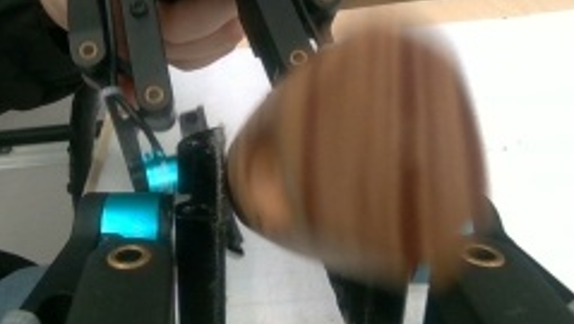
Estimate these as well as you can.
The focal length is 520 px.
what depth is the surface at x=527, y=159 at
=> 37.4 cm
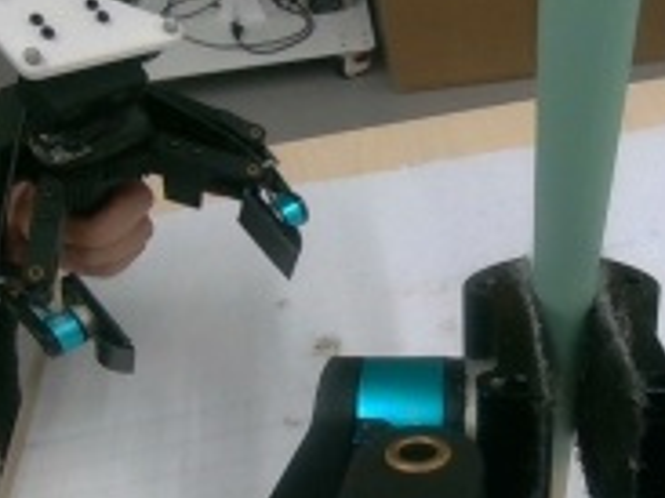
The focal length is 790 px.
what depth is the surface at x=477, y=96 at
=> 195.5 cm
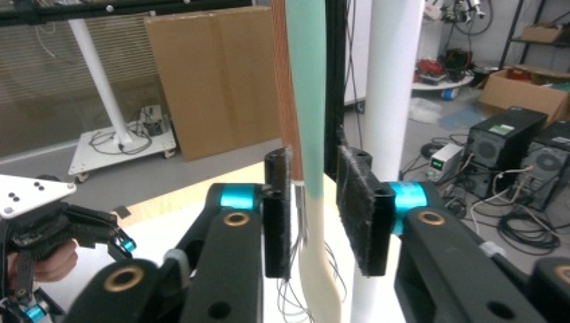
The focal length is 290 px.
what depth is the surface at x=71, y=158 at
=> 212.8 cm
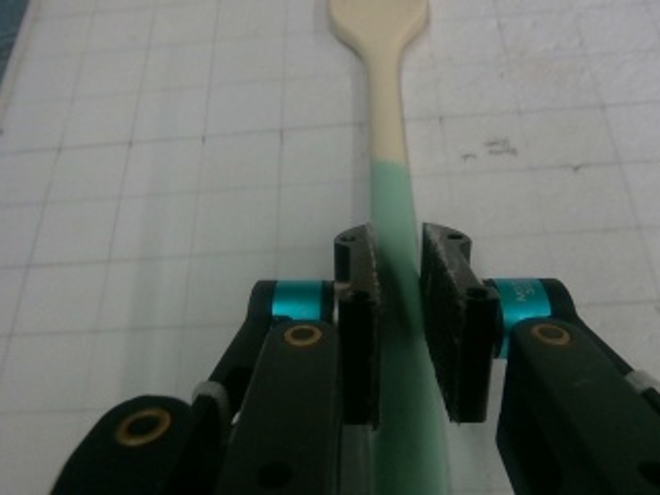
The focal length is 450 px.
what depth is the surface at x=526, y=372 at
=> 6.1 cm
